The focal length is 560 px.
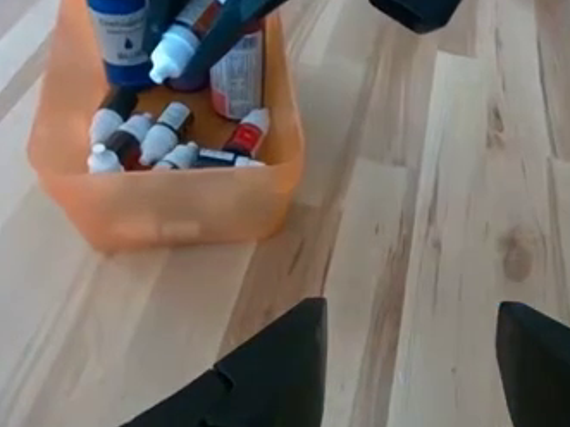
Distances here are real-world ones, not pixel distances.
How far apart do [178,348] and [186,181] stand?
0.275 feet

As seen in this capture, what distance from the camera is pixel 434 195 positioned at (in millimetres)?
358

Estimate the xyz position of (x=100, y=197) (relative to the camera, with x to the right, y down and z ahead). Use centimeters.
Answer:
(-8.4, -0.7, 27.6)

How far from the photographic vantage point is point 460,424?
0.26 m

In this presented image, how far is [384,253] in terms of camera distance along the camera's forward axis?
0.33 metres

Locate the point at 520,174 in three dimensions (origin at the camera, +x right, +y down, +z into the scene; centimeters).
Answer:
(16.6, -2.8, 37.3)

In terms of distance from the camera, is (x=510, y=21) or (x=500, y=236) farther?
(x=510, y=21)

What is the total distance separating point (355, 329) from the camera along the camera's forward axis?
294 millimetres

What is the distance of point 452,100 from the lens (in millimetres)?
422

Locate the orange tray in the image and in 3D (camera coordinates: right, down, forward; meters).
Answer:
[171, 200], at (-0.054, -0.006, 0.283)

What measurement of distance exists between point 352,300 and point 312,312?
21.2cm

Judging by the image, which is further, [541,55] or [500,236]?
[541,55]

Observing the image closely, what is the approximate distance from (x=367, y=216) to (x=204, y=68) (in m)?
0.13

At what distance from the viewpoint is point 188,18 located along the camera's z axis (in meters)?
0.30

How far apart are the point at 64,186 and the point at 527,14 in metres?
0.45

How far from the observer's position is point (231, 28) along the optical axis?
275 mm

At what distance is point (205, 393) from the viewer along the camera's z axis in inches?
2.67

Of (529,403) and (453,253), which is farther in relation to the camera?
(453,253)
